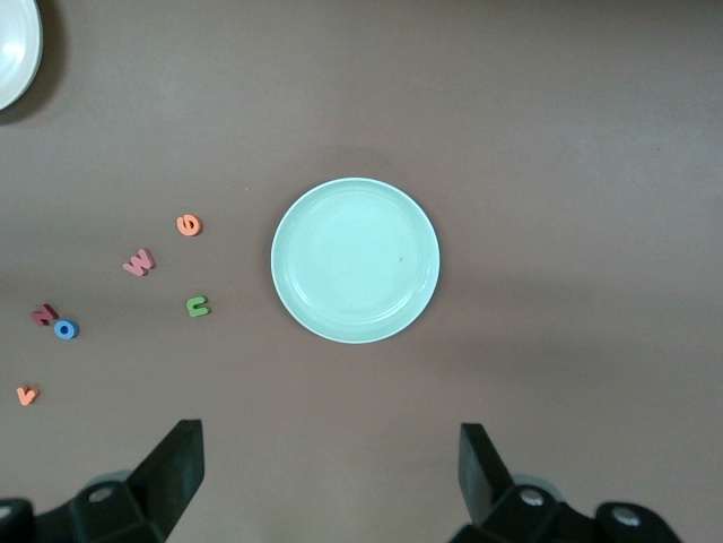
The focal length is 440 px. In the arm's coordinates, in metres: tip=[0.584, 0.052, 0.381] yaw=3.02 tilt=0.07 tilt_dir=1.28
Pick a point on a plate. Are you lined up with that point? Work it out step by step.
Plate: pixel (355, 249)
Where the gripper would land: (356, 263)
Offset right in the image ≈ 0.000 m
Offset up in the image ≈ 0.017 m
Image right, in the arm's axes = (cos(yaw), sin(yaw)) = (cos(3.02), sin(3.02)) = (-0.993, 0.121)
Image up, in the arm's axes = (-sin(yaw), cos(yaw)) = (-0.121, -0.993)
Move = offset right · image right + offset up · image up = 0.000 · (-0.993, 0.121) + 0.017 · (-0.121, -0.993) = (-0.002, -0.017) m
Goal = tip + move = (0.584, 0.052) + (-0.002, -0.017) = (0.582, 0.035) m
Distance to move = √((-0.002)² + (-0.017)²) = 0.017 m
Lined up (within 0.02 m)? 0.017 < 0.02, so yes
